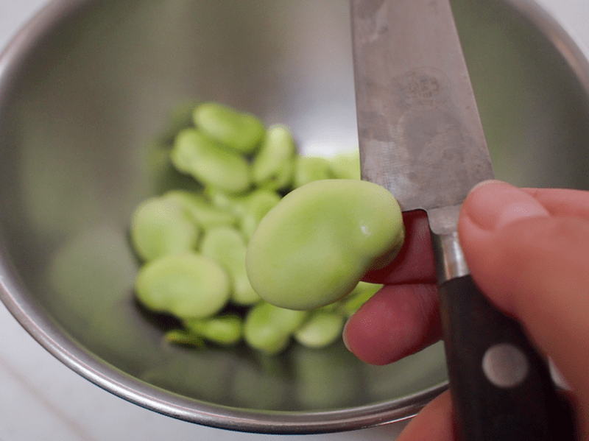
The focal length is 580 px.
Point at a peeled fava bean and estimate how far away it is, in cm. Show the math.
Position in the image: (322, 241)
Edges: (252, 283), (396, 202)
Size in pixels = sqrt((396 - 252)^2 + (283 - 202)^2) = 165 px
True size: about 2.5 cm
Distance from the camera = focal length * true size / size in pixels = 580 * 2.5 / 165 = 8.8 cm
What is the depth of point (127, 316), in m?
0.122
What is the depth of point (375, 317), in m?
0.104
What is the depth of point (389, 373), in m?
0.116
